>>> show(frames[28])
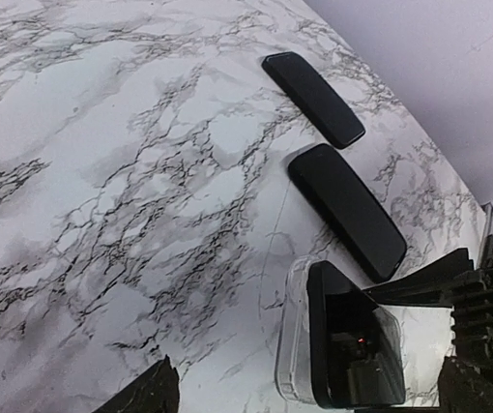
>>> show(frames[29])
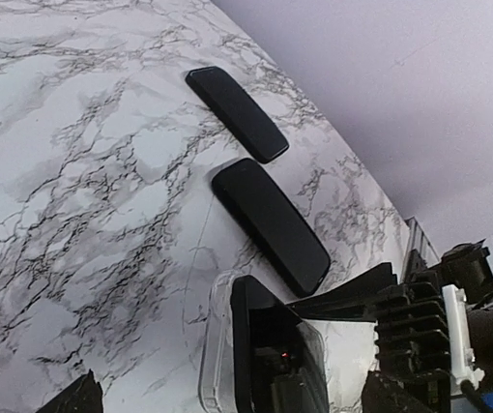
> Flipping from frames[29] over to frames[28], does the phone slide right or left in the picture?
right
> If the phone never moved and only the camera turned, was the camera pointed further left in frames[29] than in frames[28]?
no
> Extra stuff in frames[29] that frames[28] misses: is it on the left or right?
right
